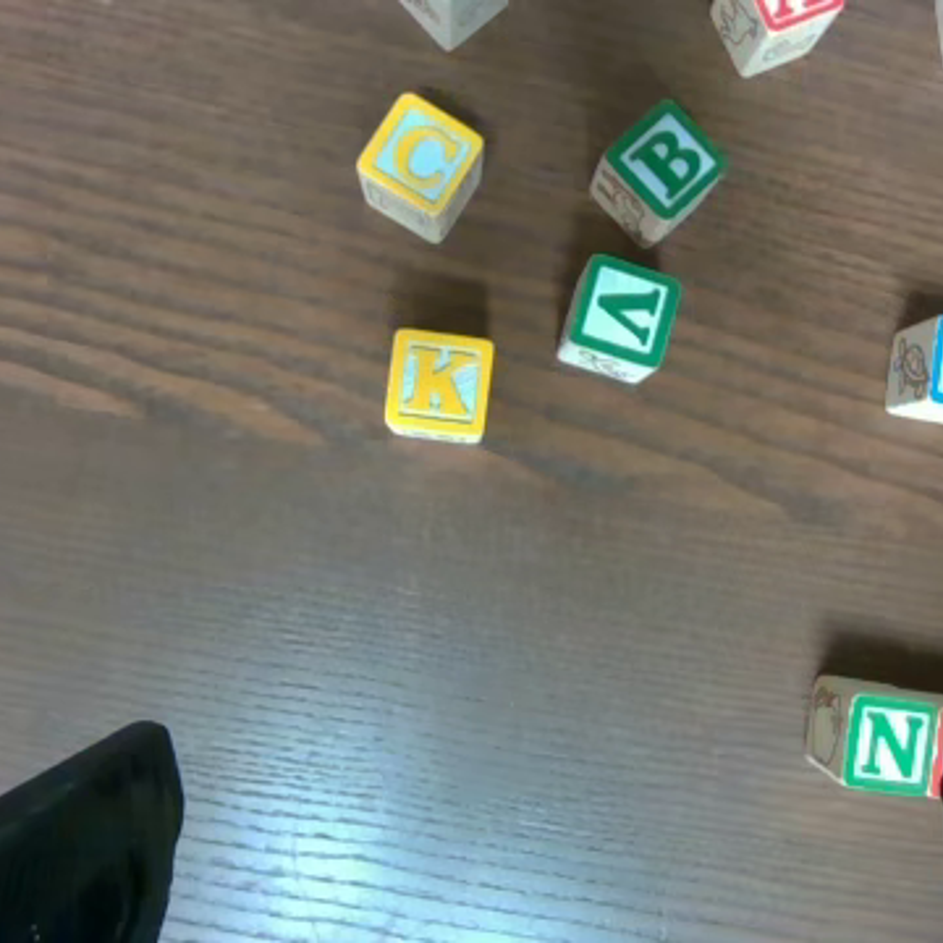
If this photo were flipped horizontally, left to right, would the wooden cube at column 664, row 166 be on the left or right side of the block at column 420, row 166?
left
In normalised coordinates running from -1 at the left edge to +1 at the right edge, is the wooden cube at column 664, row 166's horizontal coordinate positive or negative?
positive
